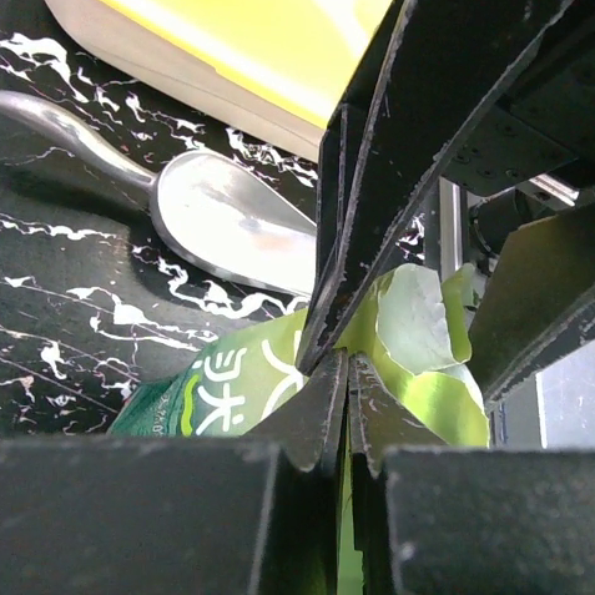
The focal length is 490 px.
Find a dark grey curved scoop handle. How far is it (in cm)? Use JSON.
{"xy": [49, 120], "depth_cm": 26.8}
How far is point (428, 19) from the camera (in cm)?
7.9
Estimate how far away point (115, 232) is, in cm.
31.8
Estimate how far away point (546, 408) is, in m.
0.530
